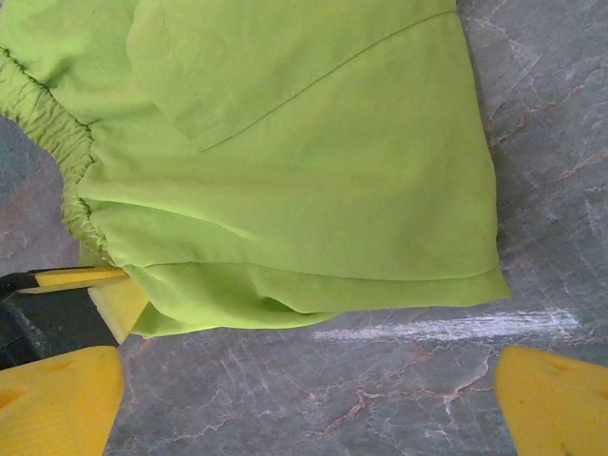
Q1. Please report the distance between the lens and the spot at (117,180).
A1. Roughly 20 centimeters from the viewpoint.

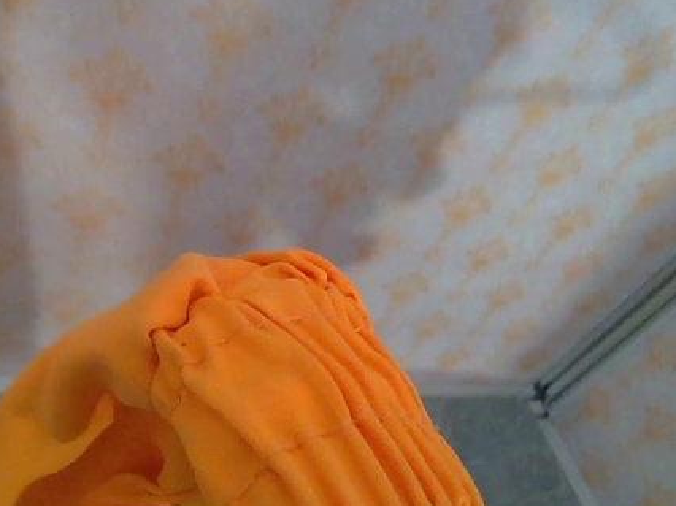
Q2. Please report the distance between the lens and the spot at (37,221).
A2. Roughly 50 centimeters from the viewpoint.

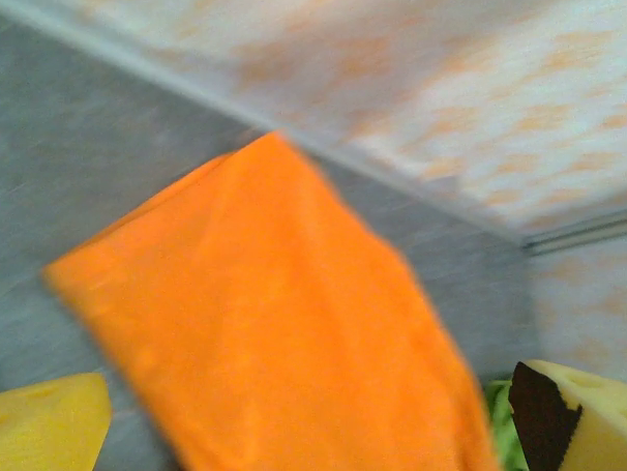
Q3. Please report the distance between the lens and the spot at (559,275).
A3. Roughly 74 centimeters from the viewpoint.

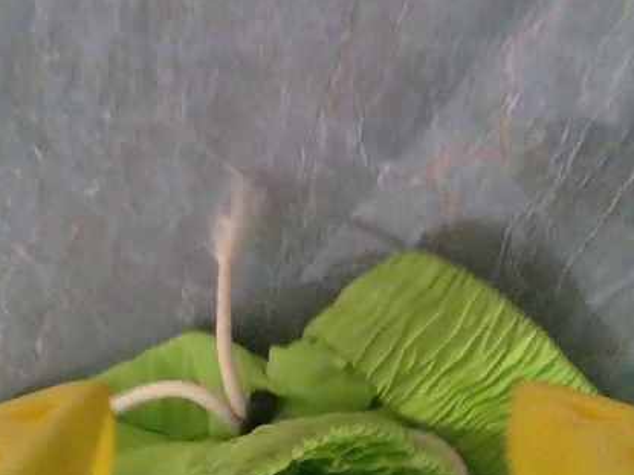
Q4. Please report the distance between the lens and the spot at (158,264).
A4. Roughly 30 centimeters from the viewpoint.

